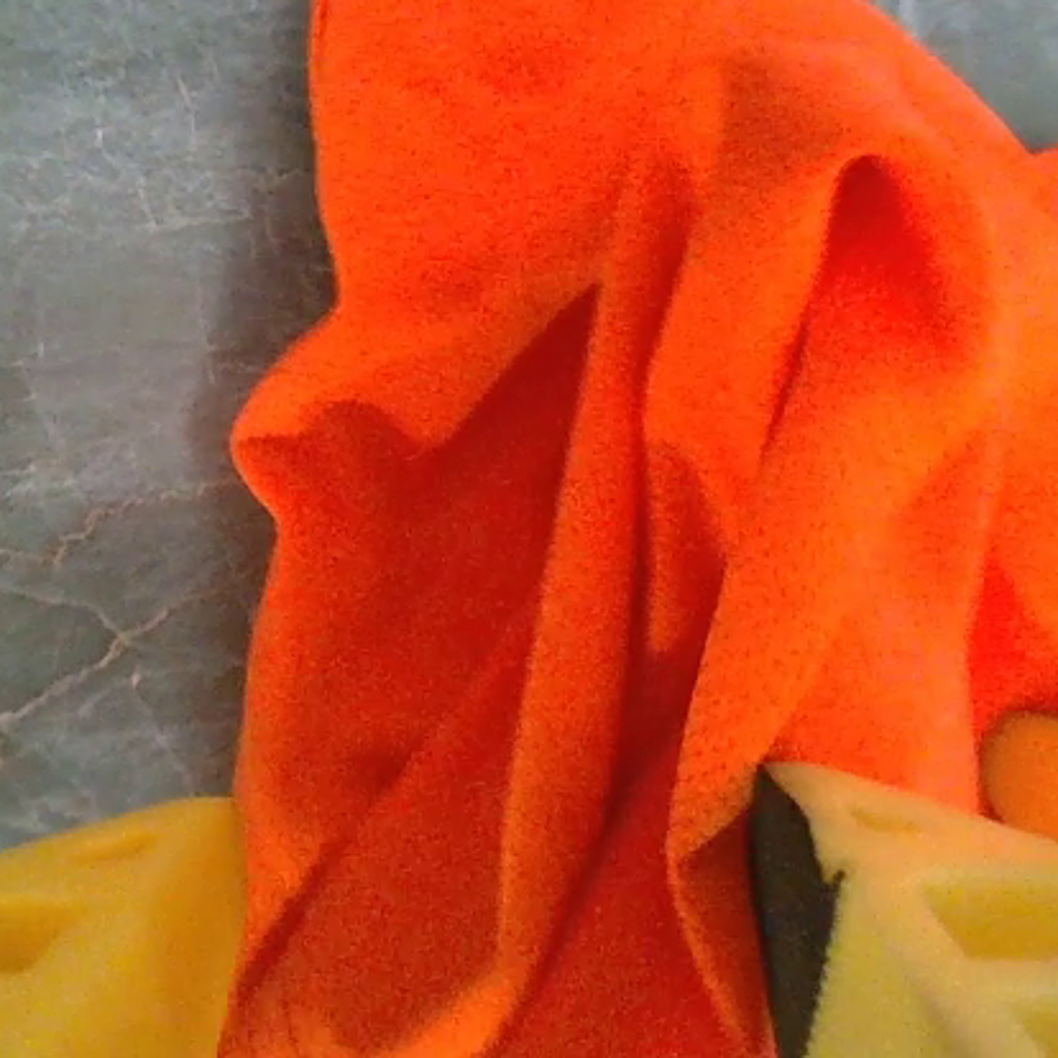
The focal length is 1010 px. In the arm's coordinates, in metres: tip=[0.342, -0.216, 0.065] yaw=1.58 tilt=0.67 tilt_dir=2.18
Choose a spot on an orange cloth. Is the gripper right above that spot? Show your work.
Orange cloth: at (698, 343)
Spot straight below the gripper: (338, 708)
Offset right in the image ~ 0.026 m
Offset up in the image ~ 0.044 m
Image right, in the arm's axes = (cos(yaw), sin(yaw)) = (cos(1.58), sin(1.58)) = (-0.009, 1.000)
Image up, in the arm's axes = (-sin(yaw), cos(yaw)) = (-1.000, -0.009)
Move = offset right * image right + offset up * image up = 0.026 * (-0.009, 1.000) + 0.044 * (-1.000, -0.009) = (-0.044, 0.026) m
Goal = tip + move = (0.342, -0.216) + (-0.044, 0.026) = (0.298, -0.190) m
Distance to move = sqrt((-0.044)**2 + 0.026**2) = 0.051 m
Lined up (within 0.02 m)? 0.051 >= 0.02, so no
